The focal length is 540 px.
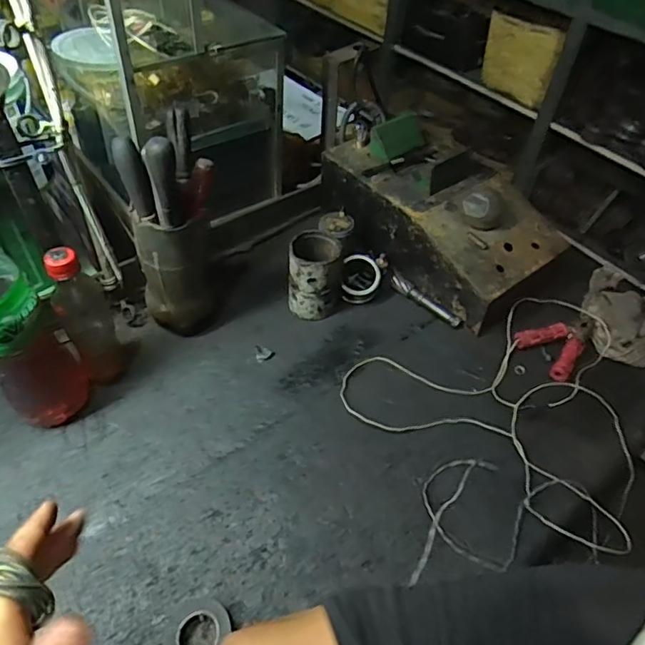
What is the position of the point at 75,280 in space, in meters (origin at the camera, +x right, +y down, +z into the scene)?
(-0.256, -0.043, 0.558)

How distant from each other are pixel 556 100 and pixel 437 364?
3.747 ft

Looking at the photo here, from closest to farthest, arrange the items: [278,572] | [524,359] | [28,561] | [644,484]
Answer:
1. [28,561]
2. [278,572]
3. [524,359]
4. [644,484]

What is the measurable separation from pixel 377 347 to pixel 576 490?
290 millimetres

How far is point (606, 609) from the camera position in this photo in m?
0.330

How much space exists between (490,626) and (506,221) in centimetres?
55.6

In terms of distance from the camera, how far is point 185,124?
0.601 meters

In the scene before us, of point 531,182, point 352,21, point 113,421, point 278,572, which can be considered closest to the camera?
point 278,572

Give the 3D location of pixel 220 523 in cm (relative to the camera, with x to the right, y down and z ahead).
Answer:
(-10.6, 21.0, 56.2)

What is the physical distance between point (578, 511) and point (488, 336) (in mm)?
240

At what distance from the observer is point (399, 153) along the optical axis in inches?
32.01

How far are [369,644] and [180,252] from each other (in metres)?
0.446

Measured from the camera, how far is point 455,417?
2.144 ft

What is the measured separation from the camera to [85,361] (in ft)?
2.083

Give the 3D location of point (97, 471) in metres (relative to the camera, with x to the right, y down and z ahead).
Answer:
(-0.249, 0.164, 0.593)

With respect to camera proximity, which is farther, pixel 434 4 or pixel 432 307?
pixel 434 4

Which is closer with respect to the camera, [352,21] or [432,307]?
[432,307]

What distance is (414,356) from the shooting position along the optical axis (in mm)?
724

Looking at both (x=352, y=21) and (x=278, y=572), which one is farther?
(x=352, y=21)

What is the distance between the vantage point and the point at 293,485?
59.5 centimetres

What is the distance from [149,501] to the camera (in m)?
0.574

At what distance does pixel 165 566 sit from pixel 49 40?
904mm

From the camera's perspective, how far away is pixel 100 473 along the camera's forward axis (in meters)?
0.592
